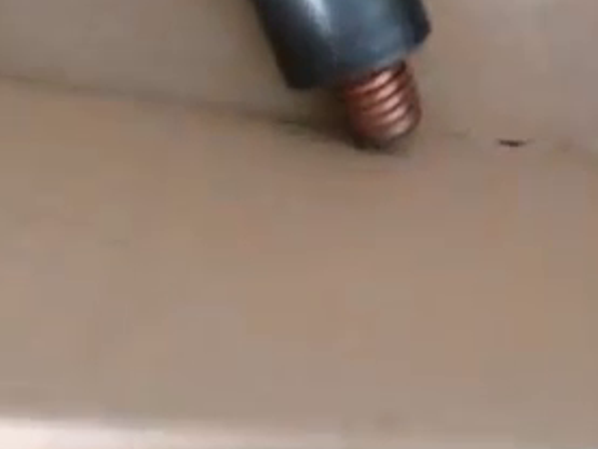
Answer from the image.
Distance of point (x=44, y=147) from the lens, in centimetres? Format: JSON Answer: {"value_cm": 10.5}
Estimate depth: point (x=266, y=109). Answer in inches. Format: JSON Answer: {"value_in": 4.9}
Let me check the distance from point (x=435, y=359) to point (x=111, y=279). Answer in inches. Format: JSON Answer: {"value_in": 1.1}
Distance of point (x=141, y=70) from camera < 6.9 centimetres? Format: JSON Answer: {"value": false}
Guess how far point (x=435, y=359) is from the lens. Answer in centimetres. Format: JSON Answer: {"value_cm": 7.5}
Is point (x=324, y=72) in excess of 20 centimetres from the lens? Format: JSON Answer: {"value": false}
